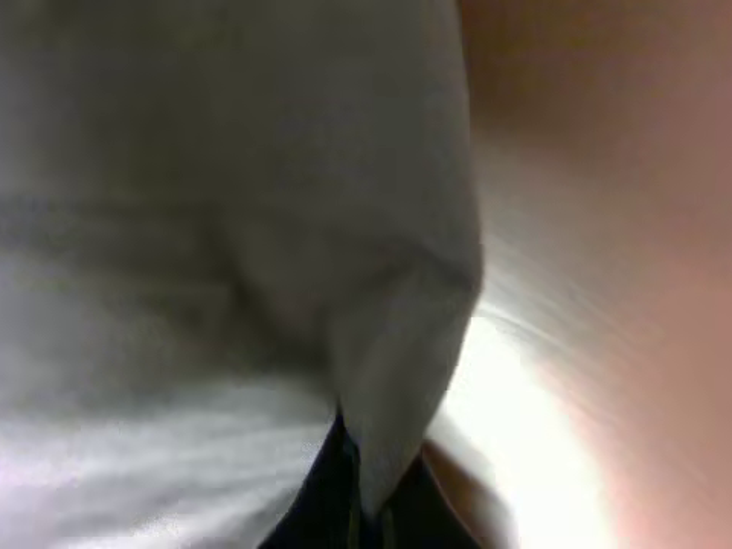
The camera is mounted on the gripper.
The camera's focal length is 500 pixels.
### Estimate the camera's range to point 3,403.
approx. 10.8 cm

### Next, the distance between point 177,276 and point 86,494.
approx. 6.2 cm

### In three-dimensional space, how far apart are point 3,403 and point 708,293?
approx. 14.2 cm

### what is distance of point 112,260 to the camera
approx. 10.0 cm

### distance camera point 177,276
approx. 10.2 cm

### Estimate how far point 127,400 lies from point 20,237 in the physical scene.
approx. 4.0 cm

### I'm trying to tell which is farther from the camera, point 20,237 or point 86,494.
point 86,494

### What is the distance between the camera and point 708,293?
approx. 8.3 cm

